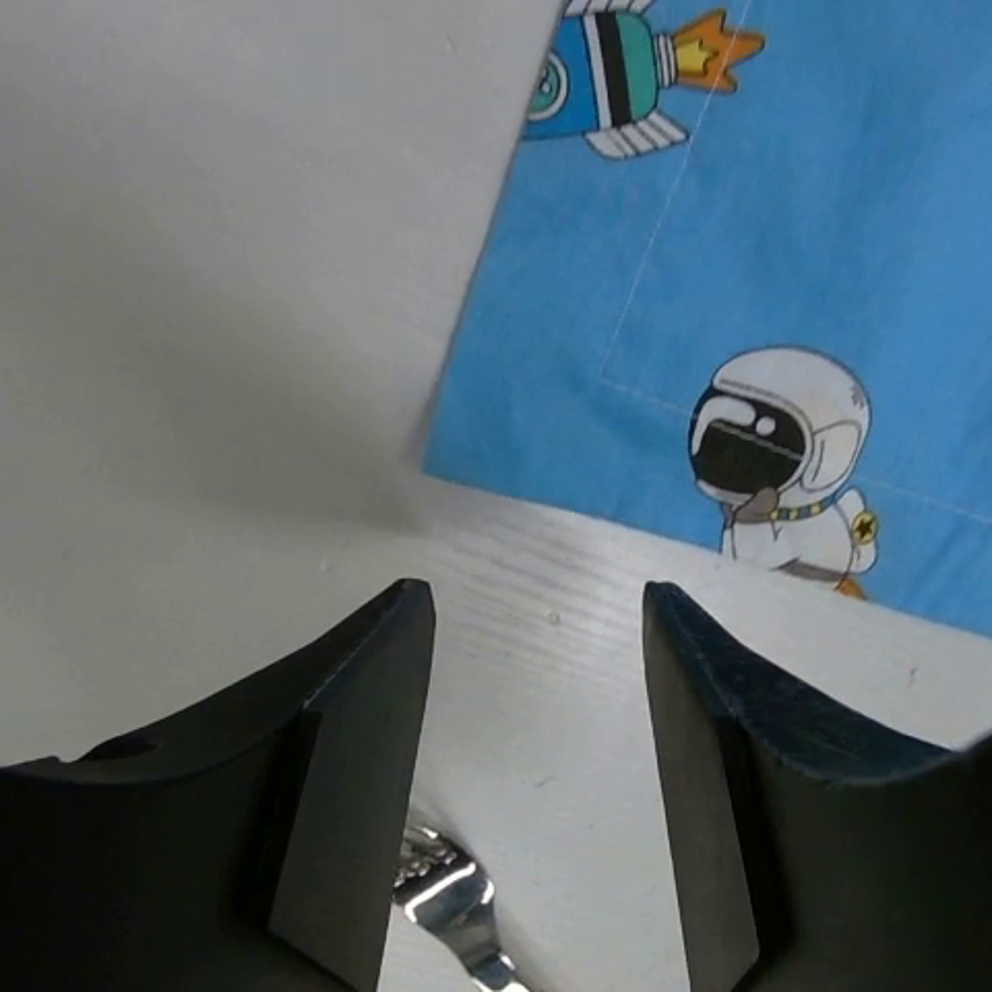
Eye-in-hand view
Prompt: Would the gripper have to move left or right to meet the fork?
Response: Left

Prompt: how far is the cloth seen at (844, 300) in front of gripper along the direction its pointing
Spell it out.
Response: Forty-five millimetres

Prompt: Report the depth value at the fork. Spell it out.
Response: Two hundred two millimetres

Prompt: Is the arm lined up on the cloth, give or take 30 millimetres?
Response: Nope

